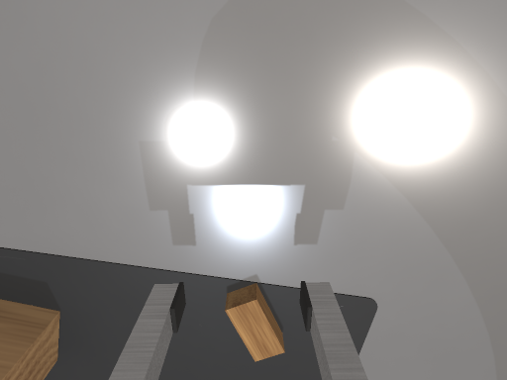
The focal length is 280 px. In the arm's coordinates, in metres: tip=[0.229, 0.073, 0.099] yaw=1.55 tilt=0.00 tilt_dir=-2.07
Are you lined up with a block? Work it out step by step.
Block: at (254, 322)
Spot straight below the gripper: (244, 254)
Error right in the image ≈ 0.007 m
Error up in the image ≈ -0.043 m
Image right, in the arm's axes = (cos(yaw), sin(yaw)) = (cos(1.55), sin(1.55)) = (0.021, 1.000)
Image up, in the arm's axes = (-sin(yaw), cos(yaw)) = (-1.000, 0.021)
Move = error right × image right + error up × image up = 0.007 × (0.021, 1.000) + (-0.043) × (-1.000, 0.021) = (0.043, 0.006) m
New position = tip + move = (0.229, 0.073) + (0.043, 0.006) = (0.272, 0.079) m
Distance to move = √(0.043² + 0.006²) = 0.043 m
Lined up (within 0.02 m)? 0.043 ≥ 0.02, so no
